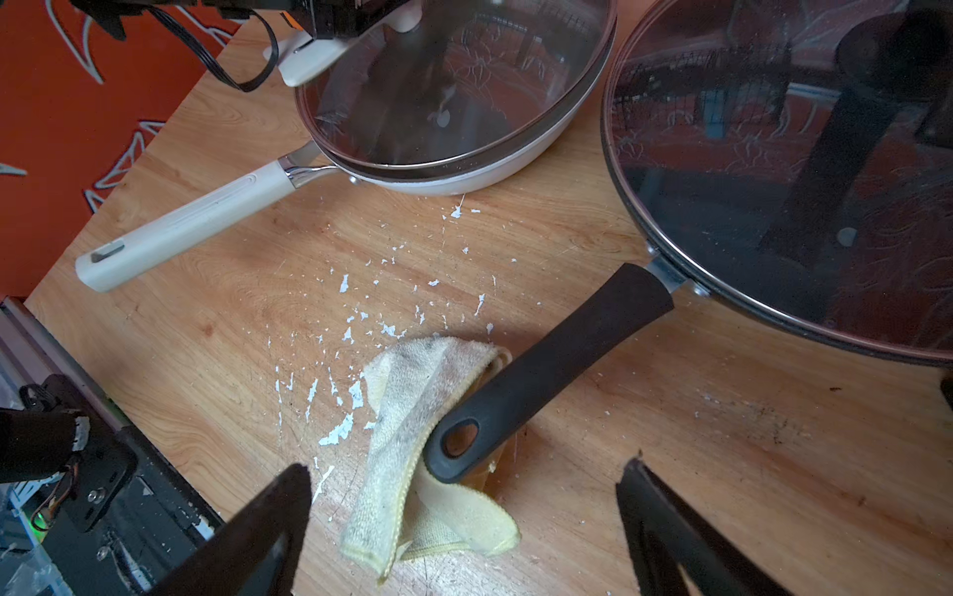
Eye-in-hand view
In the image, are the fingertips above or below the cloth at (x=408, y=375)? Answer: below
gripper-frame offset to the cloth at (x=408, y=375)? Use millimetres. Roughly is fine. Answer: 48 millimeters left; 88 millimeters down; 148 millimeters forward
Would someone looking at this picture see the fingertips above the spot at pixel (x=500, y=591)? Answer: yes
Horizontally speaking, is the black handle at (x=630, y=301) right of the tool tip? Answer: yes
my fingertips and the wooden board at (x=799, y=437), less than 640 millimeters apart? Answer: yes
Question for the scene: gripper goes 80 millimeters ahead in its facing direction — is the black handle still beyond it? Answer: yes
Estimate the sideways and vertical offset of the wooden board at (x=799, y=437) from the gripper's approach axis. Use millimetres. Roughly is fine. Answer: 226 millimeters right; 97 millimeters down
